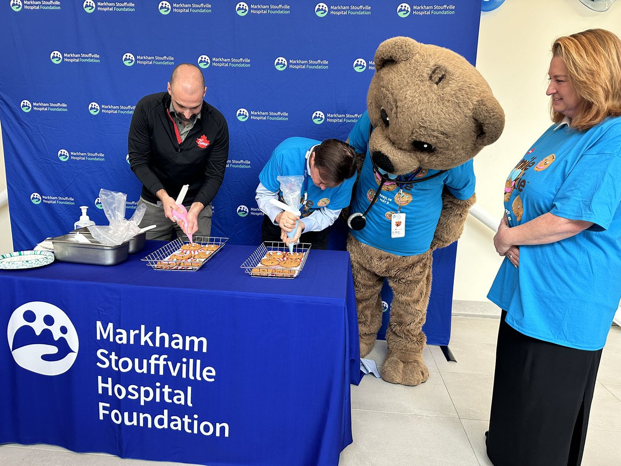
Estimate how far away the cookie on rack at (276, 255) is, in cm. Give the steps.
Edges: (266, 253), (284, 256)
Real span ≈ 8.6 cm
Span in pixels = √((284 − 266)² + (256 − 253)²) = 18 px
Focal length ≈ 440 px
Distance from the camera = focal length × real span ÷ span in pixels = 440 × 8.6 ÷ 18 = 210.2 cm
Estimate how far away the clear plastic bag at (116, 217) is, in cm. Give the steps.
Edges: (123, 193), (106, 245)
Real span ≈ 23.9 cm
Span in pixels = √((123 − 106)² + (245 − 193)²) = 55 px
Distance from the camera = focal length × real span ÷ span in pixels = 440 × 23.9 ÷ 55 = 191.2 cm
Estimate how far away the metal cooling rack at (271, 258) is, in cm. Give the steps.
Edges: (241, 264), (303, 266)
Real span ≈ 28.7 cm
Span in pixels = √((303 − 241)² + (266 − 264)²) = 62 px
Distance from the camera = focal length × real span ÷ span in pixels = 440 × 28.7 ÷ 62 = 203.7 cm
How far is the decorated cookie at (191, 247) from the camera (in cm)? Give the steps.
Edges: (181, 246), (201, 246)
Real span ≈ 9.6 cm
Span in pixels = 201 − 181 = 20 px
Distance from the camera = focal length × real span ÷ span in pixels = 440 × 9.6 ÷ 20 = 211.2 cm
